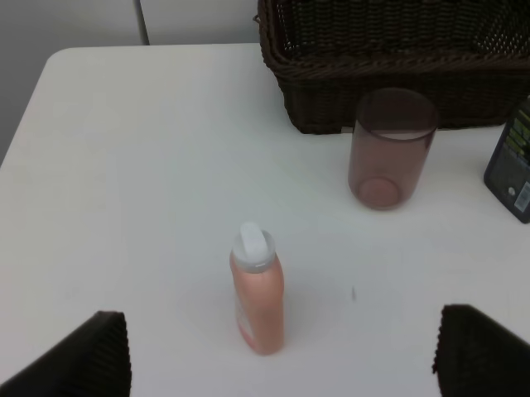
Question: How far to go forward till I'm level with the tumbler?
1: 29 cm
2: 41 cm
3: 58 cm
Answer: 1

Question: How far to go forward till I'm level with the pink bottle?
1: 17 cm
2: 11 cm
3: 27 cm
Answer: 1

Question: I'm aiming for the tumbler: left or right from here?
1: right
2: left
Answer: 1

